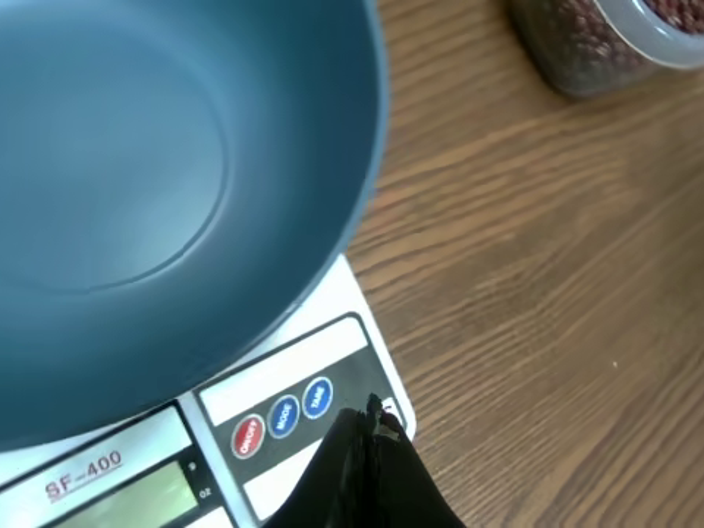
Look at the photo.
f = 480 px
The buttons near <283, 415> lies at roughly 18.1 centimeters from the camera.
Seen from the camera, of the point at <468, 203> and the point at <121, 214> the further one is the point at <468, 203>.
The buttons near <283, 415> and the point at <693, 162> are 30.4 centimeters apart.
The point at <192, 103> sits 17.1 centimeters from the camera.
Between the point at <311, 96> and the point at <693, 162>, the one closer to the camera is the point at <311, 96>.
